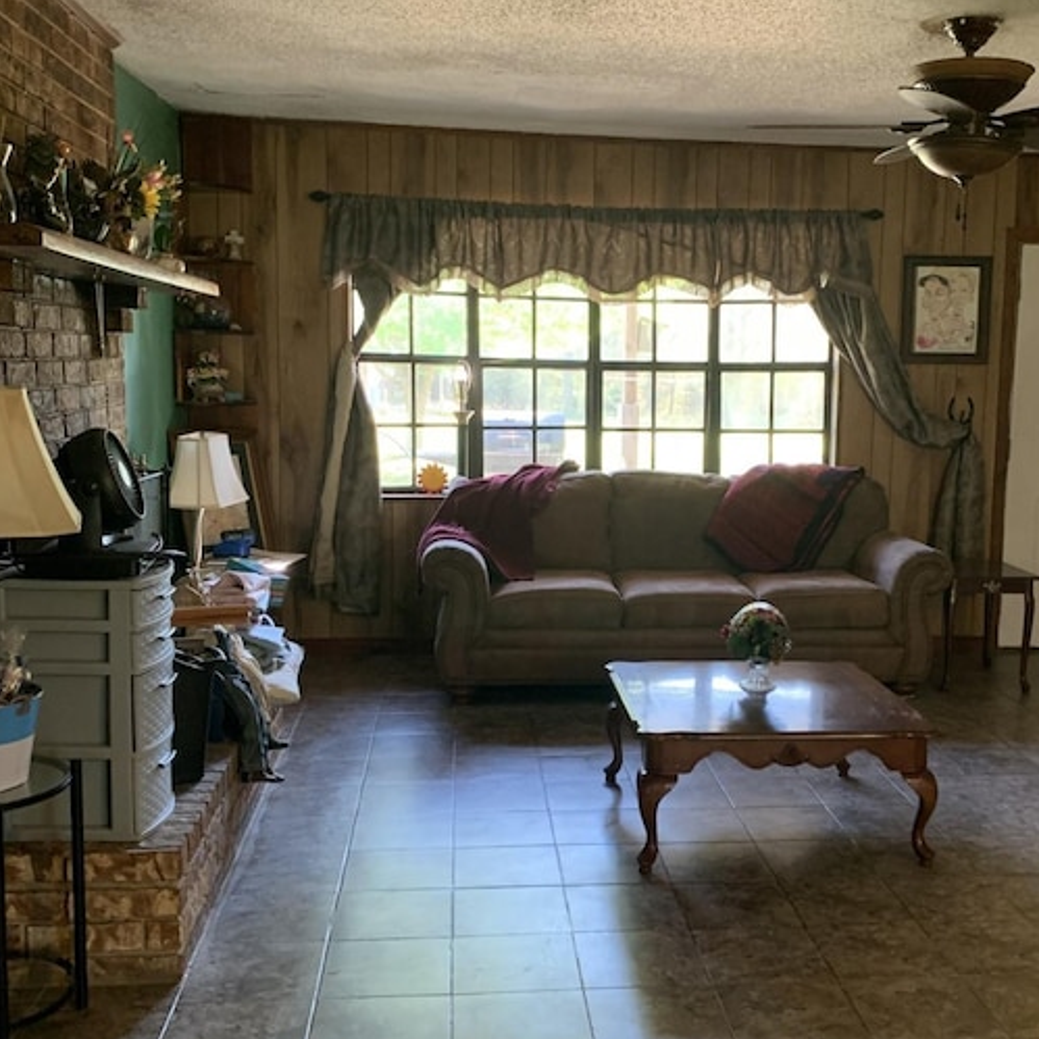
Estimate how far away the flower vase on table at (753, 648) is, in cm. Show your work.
Opposite edges: (757, 600), (757, 696)
True size ~ 30.6 cm
Size in pixels = 696 - 600 = 96 px
Focal length ~ 1300 px
Distance from the camera = focal length * true size / size in pixels = 1300 * 30.6 / 96 = 414.4 cm
